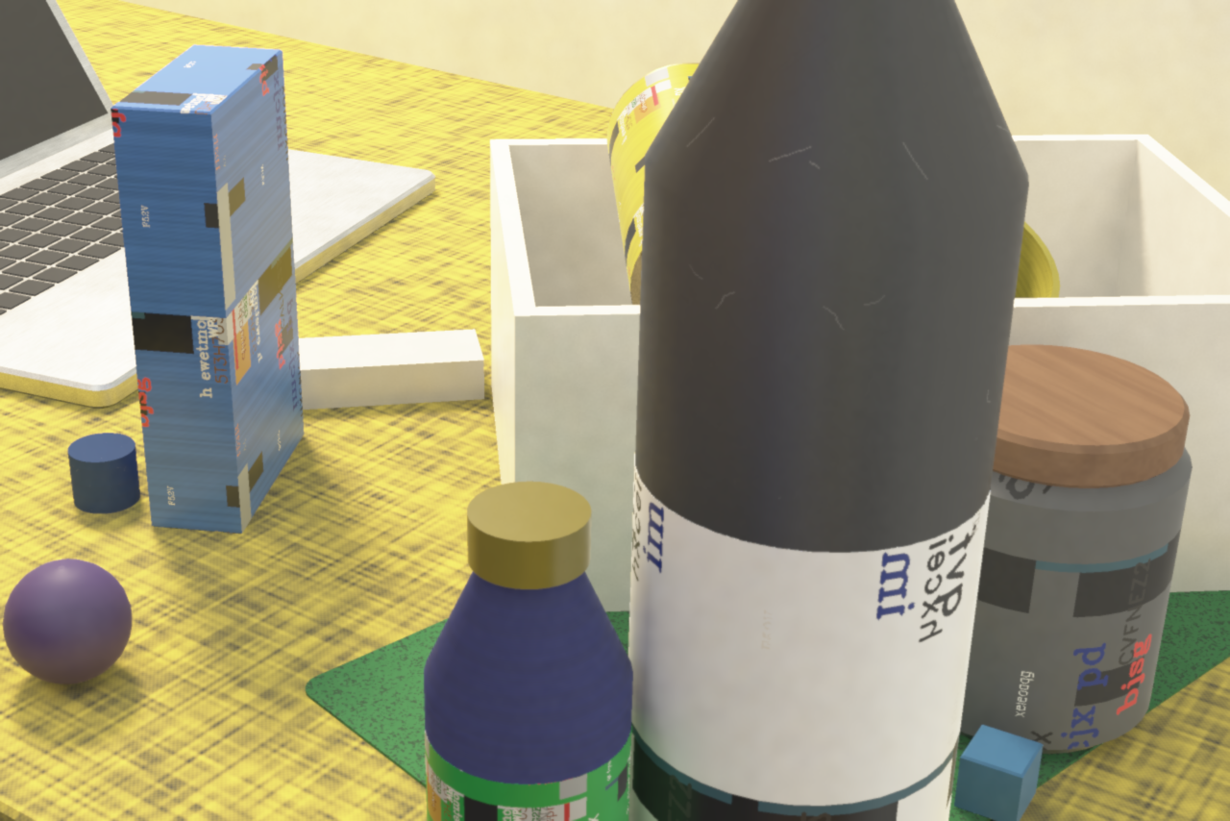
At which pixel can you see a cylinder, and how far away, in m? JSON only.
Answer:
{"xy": [104, 473], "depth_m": 0.734}

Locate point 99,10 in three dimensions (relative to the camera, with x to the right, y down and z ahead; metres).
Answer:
(-0.422, -0.328, 1.498)

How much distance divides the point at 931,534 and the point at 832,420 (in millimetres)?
42

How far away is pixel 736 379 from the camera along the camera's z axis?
15.90 inches

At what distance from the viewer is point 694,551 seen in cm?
42.9

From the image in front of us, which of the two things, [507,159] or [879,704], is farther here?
[507,159]

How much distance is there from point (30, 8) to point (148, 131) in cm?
53.8

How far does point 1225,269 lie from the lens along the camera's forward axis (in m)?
0.741

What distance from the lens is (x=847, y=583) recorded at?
0.419 m

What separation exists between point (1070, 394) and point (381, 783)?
254 millimetres

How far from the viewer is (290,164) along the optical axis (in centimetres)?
111.2

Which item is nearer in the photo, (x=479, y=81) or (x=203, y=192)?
(x=203, y=192)

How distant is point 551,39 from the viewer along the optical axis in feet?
4.226

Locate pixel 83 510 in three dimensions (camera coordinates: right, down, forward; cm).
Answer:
(-21.6, 4.1, 74.3)

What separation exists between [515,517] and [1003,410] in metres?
0.205

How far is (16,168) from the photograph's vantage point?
3.572 feet

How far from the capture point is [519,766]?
0.441 m

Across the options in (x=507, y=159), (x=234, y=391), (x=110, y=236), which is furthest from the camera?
(x=110, y=236)

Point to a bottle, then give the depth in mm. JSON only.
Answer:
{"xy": [528, 672], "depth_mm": 436}
